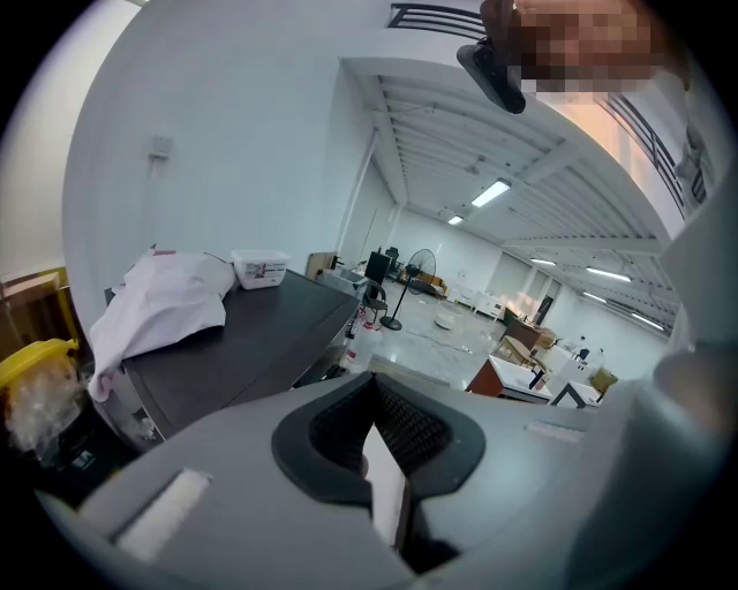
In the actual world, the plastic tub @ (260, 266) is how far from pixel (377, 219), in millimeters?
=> 4000 mm.
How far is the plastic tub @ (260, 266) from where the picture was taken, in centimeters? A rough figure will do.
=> 41 cm.
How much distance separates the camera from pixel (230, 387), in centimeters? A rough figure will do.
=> 18 cm.
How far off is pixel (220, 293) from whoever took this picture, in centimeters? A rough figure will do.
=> 30 cm.
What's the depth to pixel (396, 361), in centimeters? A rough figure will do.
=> 208 cm.
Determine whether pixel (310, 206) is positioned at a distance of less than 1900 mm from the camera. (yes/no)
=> Yes.
